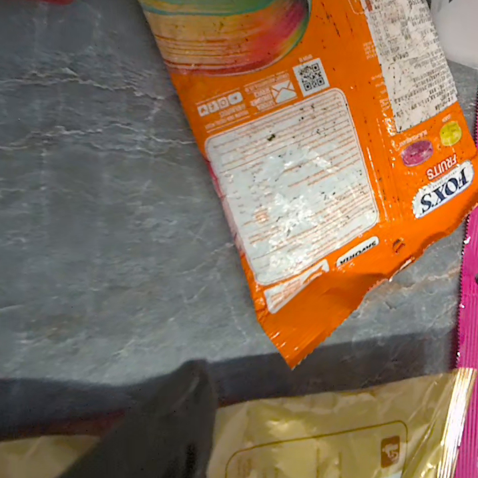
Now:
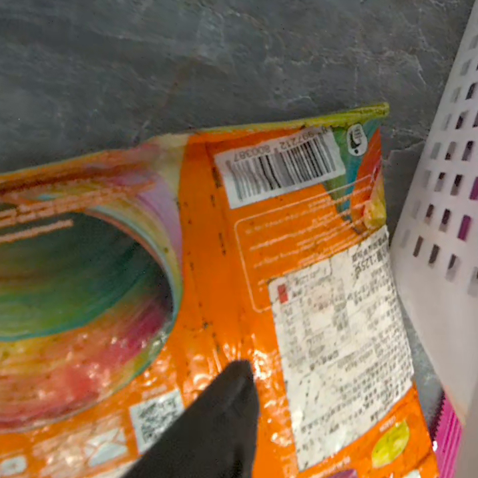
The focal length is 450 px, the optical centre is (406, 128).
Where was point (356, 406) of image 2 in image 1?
[424, 95]
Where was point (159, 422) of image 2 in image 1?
[311, 78]
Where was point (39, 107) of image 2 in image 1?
out of view
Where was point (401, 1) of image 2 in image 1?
out of view
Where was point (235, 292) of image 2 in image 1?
[341, 0]
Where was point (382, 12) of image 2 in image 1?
out of view
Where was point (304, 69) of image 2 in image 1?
out of view
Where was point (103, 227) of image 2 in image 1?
out of view
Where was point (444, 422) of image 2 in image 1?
out of view
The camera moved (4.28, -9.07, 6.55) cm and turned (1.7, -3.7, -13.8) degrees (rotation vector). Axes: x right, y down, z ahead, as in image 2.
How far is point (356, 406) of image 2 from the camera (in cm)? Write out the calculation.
Same point in image 1: (424, 95)
Lens distortion: small, but non-square pixels can throw off triangulation
Depth by eye ≈ 14.8 cm
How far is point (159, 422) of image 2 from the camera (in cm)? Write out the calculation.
Same point in image 1: (311, 78)
Lens distortion: small, but non-square pixels can throw off triangulation
Depth by eye ≈ 11.5 cm
